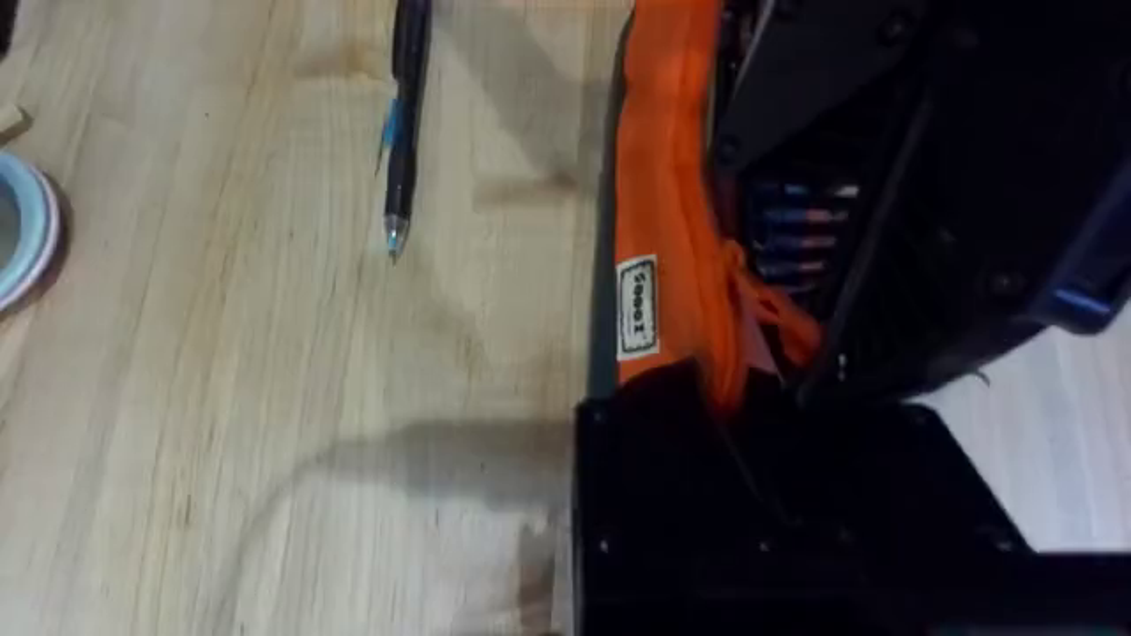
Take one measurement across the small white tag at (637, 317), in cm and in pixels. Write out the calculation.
True span: about 3.2 cm
Opposite edges: (637, 258), (637, 357)
Span in the image = 357 - 258 = 99 px
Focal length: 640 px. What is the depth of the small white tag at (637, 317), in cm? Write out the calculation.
Distance = focal length * true span / span in the image = 640 * 3.2 / 99 = 20.7 cm
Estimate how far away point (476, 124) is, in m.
0.299
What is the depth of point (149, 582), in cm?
24.7
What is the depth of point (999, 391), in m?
0.269
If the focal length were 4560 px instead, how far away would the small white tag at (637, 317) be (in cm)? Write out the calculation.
Distance = focal length * true span / span in the image = 4560 * 3.2 / 99 = 147.4 cm
